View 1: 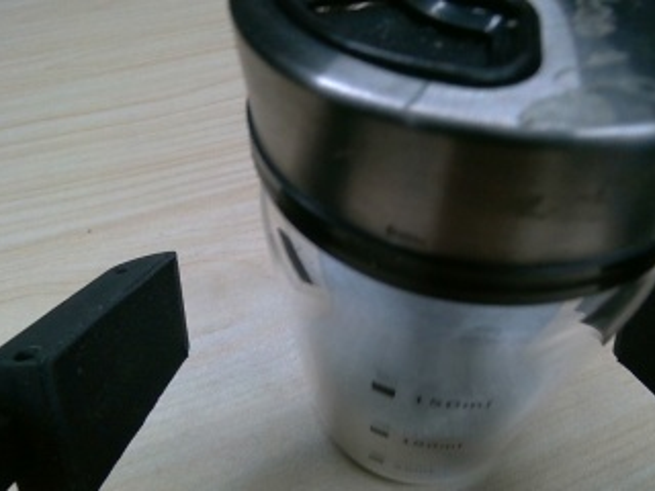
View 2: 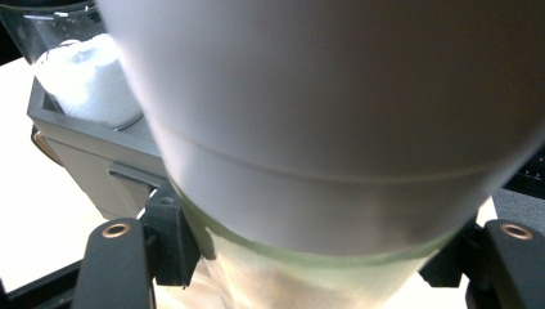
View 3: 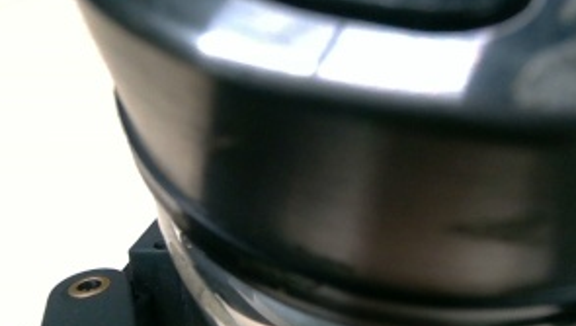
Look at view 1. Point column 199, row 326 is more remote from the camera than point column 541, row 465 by 4.2 centimeters.
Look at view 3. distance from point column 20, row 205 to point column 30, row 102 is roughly 8.3 centimeters
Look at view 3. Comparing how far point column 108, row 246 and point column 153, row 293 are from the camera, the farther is point column 108, row 246.
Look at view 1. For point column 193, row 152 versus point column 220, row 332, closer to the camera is point column 220, row 332.
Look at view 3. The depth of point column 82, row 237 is 20.4 centimeters.
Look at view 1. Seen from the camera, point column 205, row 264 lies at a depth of 19.2 centimeters.
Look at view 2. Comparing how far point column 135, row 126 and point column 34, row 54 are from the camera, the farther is point column 135, row 126.
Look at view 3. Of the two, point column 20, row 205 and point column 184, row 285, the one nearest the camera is point column 184, row 285.
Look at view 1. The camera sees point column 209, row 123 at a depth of 25.8 centimeters.
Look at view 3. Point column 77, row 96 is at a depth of 27.4 centimeters.
